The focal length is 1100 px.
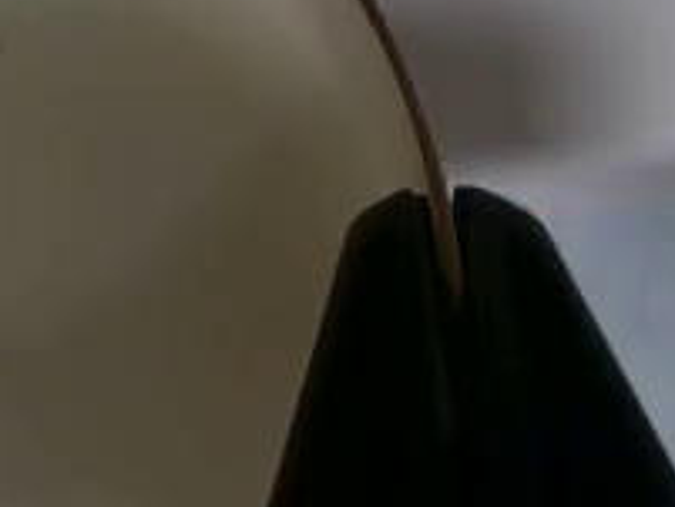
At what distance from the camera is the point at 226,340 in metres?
0.164

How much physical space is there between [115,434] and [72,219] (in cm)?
3.4

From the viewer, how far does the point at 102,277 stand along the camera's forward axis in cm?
17.1

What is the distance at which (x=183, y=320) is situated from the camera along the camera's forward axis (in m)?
0.167

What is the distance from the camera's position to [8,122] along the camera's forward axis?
172 mm

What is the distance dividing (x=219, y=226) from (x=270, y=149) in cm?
1.4

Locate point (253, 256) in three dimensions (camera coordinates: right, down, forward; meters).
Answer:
(-0.012, 0.001, 0.162)

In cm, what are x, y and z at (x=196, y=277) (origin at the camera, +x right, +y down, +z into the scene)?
(-2.1, 0.4, 16.7)

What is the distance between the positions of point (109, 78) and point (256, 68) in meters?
0.024

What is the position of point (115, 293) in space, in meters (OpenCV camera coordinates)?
(-0.034, 0.006, 0.171)

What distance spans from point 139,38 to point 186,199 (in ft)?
0.082

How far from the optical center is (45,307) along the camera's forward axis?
174 millimetres

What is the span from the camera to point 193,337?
0.167m

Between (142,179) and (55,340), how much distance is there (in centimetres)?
2.9

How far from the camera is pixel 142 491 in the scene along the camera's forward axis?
0.557 ft

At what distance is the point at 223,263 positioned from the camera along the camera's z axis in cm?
16.5

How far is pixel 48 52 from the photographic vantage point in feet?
0.552
